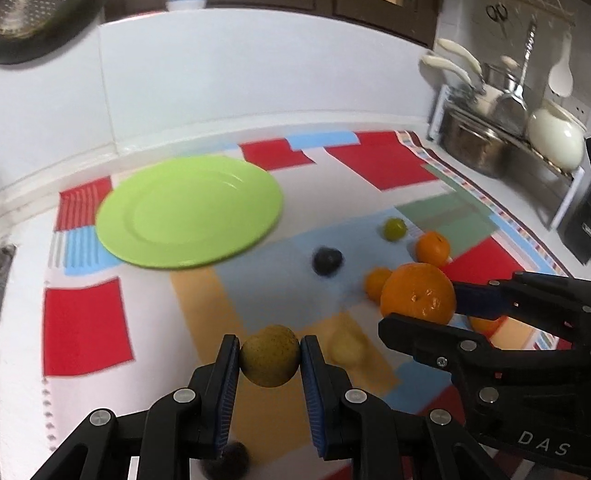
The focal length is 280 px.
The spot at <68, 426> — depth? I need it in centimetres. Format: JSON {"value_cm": 11.3}
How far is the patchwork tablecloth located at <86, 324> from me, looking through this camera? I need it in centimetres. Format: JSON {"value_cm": 18.3}
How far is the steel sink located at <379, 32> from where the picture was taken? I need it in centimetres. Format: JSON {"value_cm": null}
